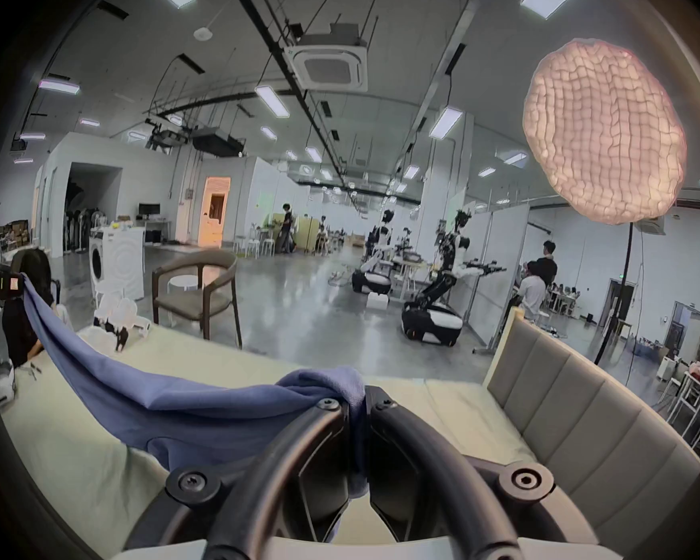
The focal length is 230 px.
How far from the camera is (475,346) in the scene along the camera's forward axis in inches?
95.33

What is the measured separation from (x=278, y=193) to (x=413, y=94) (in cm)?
504.8

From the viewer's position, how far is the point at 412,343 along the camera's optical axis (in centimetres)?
233.0

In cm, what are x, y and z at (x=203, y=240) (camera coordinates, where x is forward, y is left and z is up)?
(639.4, 478.3, 132.7)

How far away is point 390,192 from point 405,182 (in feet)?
2.13

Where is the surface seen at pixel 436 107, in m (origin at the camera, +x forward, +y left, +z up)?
(4.560, -2.149, 4.544)

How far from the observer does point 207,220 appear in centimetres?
638.7

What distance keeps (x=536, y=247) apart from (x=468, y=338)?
6.28 meters

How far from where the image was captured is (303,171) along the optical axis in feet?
24.10

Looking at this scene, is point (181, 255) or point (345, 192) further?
point (345, 192)

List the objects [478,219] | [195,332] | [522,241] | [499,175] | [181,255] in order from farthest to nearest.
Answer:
[499,175]
[181,255]
[478,219]
[522,241]
[195,332]

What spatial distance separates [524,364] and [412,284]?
412.5cm

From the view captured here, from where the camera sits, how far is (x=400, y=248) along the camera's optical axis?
3867 mm

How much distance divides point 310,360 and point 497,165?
7382 mm

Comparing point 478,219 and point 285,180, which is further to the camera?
point 285,180

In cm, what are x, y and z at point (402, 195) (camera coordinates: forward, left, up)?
(741.0, -176.7, 292.4)

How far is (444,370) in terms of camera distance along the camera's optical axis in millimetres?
1833

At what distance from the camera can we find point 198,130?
4624mm

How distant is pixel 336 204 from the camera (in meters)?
7.36

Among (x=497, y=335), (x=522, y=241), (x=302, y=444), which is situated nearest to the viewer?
(x=302, y=444)

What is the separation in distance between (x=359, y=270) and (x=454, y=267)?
206.8cm

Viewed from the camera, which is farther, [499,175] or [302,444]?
[499,175]

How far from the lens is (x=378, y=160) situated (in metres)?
7.46
